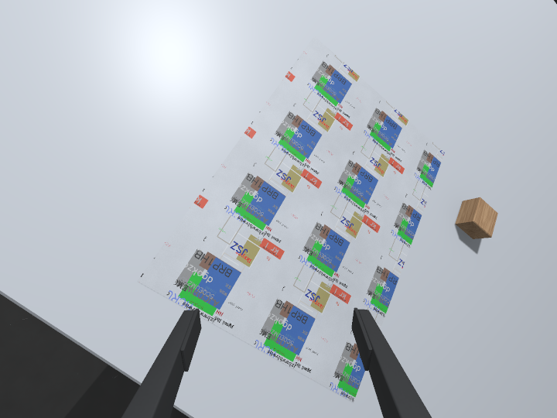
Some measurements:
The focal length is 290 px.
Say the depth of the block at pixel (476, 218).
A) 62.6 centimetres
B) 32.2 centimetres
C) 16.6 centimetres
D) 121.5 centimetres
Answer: B)
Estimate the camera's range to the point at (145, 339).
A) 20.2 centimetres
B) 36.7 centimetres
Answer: A)
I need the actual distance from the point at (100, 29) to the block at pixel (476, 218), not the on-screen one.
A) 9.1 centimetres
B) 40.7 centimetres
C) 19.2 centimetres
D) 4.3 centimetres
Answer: B)
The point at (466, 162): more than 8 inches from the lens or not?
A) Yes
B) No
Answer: A)
